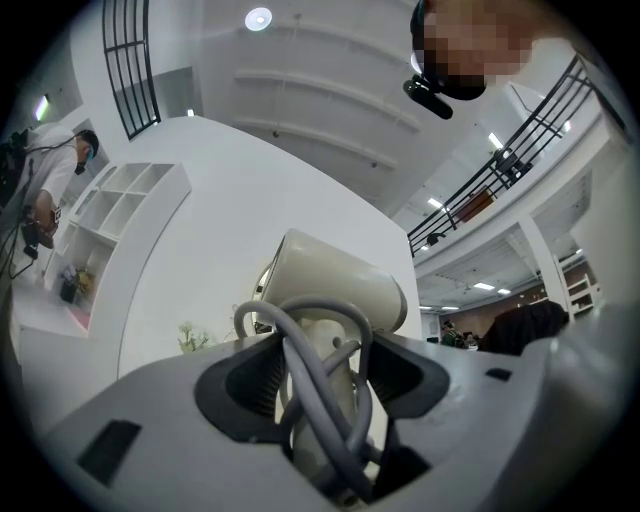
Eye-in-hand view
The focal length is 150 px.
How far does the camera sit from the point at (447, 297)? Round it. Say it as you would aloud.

four hundred two centimetres

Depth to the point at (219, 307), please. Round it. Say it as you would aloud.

sixty-two centimetres

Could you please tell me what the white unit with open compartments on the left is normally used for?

It is normally used for storing or displaying things.

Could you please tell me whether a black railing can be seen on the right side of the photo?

Yes, it can.

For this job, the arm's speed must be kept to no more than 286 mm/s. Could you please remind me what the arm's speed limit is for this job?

The arm's speed limit for this job is 286 mm/s.

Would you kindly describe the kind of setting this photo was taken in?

It was taken indoors, in a large room with white walls, a high ceiling and a railed upper level.

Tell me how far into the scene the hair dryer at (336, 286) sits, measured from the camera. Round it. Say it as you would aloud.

ten centimetres

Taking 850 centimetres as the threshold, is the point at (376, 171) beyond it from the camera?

no

